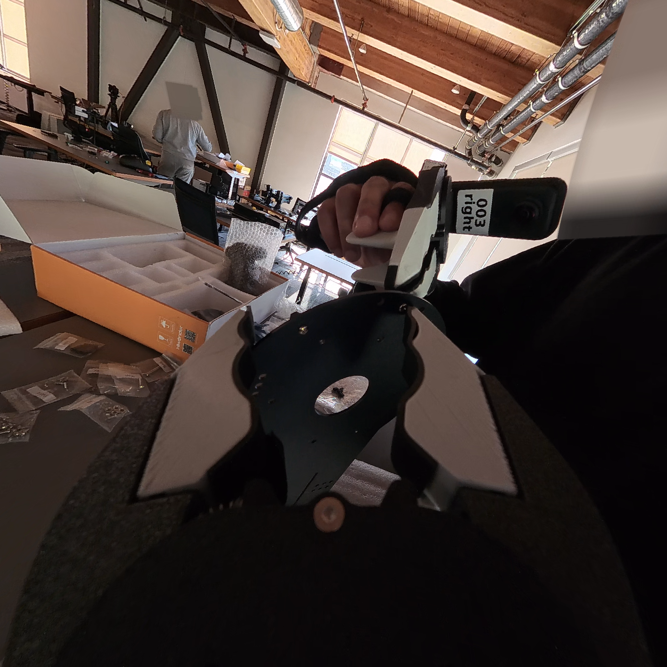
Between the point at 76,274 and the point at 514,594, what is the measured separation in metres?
0.559

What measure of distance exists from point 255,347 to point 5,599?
0.271 metres

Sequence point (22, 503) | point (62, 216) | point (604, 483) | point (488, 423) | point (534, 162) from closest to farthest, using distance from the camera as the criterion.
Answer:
point (488, 423), point (604, 483), point (22, 503), point (62, 216), point (534, 162)

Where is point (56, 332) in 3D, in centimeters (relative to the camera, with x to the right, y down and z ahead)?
(-39.3, -0.1, 39.7)

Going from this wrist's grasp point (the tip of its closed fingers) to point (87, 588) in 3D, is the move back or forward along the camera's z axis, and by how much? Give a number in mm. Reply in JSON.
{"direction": "back", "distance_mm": 107}

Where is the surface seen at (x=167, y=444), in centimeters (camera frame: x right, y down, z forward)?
(-4.0, 2.7, 6.8)

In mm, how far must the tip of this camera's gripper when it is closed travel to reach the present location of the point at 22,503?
317

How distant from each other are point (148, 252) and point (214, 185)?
481.2 cm

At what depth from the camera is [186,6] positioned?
4792 mm

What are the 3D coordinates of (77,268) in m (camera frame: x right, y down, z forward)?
(-0.369, -0.095, 0.404)

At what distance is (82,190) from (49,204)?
11.9cm

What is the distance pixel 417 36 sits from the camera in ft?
11.510

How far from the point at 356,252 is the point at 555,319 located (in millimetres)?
223

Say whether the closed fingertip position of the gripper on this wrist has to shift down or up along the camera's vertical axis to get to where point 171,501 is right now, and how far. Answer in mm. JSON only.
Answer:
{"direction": "down", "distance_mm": 49}

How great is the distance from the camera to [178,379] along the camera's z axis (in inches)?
3.44

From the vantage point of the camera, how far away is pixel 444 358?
97 mm

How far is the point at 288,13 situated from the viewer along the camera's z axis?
10.448ft

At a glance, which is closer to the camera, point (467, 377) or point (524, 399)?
point (467, 377)

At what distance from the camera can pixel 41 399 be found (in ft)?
1.024

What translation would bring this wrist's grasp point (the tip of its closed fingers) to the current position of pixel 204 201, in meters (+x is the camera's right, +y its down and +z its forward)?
(-0.969, -0.973, 1.943)

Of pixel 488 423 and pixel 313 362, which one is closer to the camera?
pixel 488 423

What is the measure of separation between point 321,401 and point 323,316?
0.343 meters

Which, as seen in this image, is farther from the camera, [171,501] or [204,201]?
[204,201]

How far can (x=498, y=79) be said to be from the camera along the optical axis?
3.492 meters

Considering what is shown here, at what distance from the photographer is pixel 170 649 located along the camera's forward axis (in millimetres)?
38

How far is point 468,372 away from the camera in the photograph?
9.1 centimetres

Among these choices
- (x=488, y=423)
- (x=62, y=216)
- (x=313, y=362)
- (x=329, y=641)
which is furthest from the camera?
(x=62, y=216)
